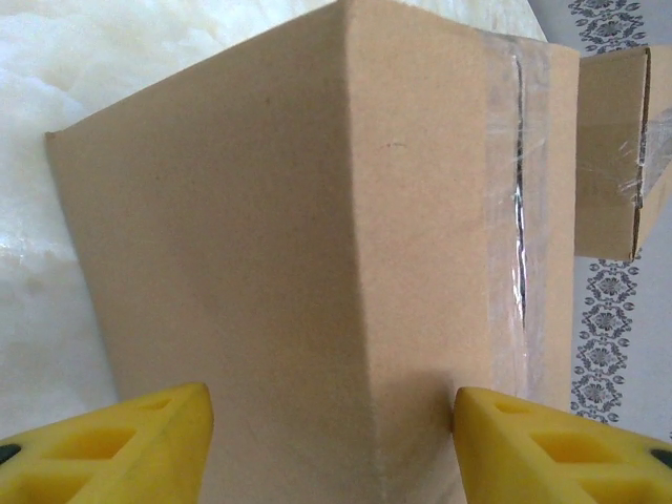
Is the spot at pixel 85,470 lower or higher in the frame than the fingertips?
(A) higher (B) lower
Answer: (B)
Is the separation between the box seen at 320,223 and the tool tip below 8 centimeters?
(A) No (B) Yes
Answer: (B)
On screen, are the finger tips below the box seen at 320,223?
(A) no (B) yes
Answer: (B)
